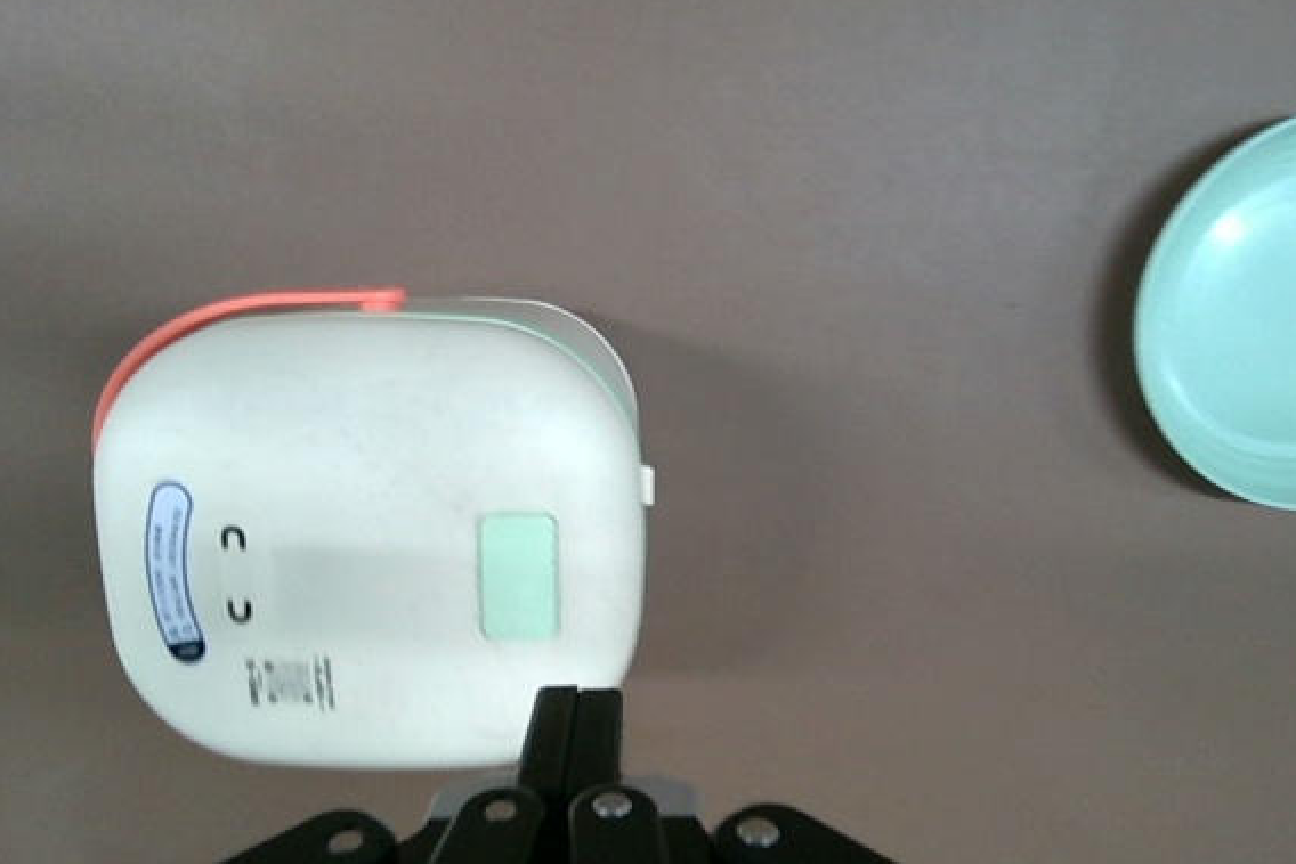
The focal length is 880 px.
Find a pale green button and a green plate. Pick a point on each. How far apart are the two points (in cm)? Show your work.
Pale green button: at (519, 591), depth ~ 28.8 cm
Green plate: at (1249, 318), depth ~ 43.7 cm
Difference in the image plane ~ 36.1 cm
Depth difference = 43.7 - 28.8 = 14.9 cm
Straight-line distance = sqrt(difference in the image plane**2 + depth difference**2) = sqrt(36.1**2 + 14.9**2) = 39.1 cm
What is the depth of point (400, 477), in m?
0.281
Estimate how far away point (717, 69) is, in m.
0.428
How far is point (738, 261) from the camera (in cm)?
44.5
